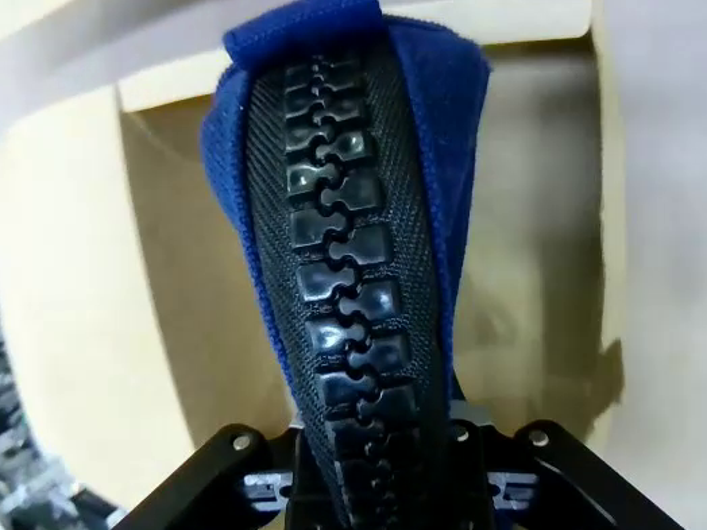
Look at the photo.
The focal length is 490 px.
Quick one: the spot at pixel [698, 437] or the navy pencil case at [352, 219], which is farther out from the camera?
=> The spot at pixel [698, 437].
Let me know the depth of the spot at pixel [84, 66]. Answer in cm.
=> 29.7 cm.
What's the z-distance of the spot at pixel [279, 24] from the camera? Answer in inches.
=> 3.1 in.
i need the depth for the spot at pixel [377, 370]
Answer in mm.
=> 75 mm.
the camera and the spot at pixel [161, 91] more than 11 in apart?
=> Nope.
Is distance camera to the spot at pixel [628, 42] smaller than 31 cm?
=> Yep.
